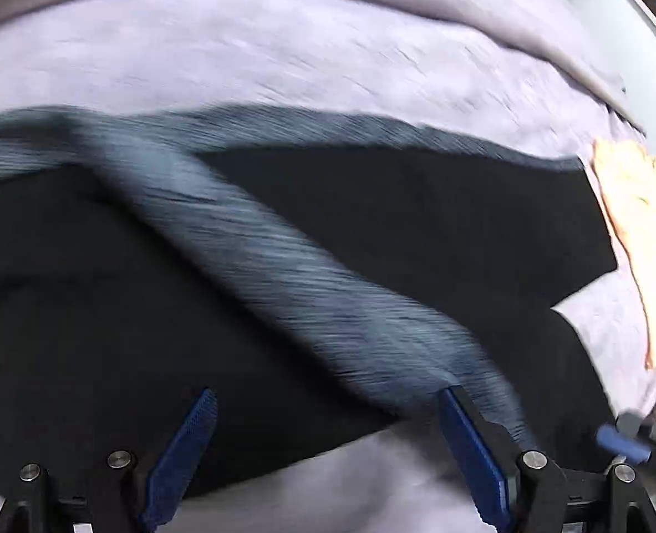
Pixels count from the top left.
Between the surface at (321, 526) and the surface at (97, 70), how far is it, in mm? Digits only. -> 296
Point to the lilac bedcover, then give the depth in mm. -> (269, 58), 199 mm
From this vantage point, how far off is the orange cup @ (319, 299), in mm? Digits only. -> Not in this picture
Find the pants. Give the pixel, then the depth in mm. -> (64, 308), 118 mm
